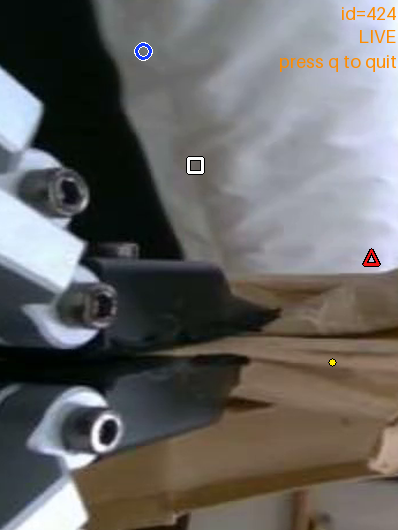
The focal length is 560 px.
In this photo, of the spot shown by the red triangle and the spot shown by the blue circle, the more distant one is the spot shown by the red triangle.
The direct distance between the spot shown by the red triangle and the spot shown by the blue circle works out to 39 cm.
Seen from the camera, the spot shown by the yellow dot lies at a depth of 13 cm.
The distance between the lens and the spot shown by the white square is 68 cm.
